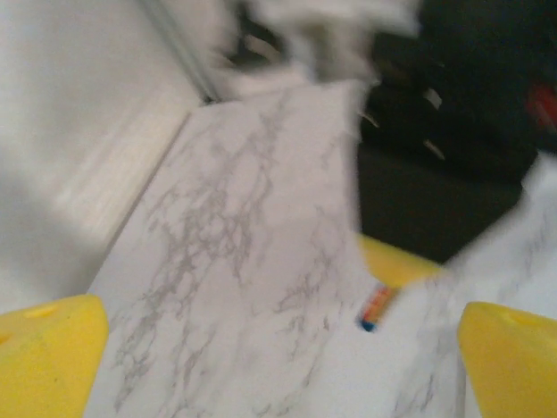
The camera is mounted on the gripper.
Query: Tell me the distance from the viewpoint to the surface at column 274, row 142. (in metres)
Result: 0.576 metres
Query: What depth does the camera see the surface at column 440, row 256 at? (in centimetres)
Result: 12.6 centimetres
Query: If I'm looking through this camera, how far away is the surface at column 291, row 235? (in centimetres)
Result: 44.6 centimetres
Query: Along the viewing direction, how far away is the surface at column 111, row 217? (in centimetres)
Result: 60.0 centimetres
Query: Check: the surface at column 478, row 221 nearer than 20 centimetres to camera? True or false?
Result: true
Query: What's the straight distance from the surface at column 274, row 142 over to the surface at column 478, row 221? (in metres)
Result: 0.480 metres
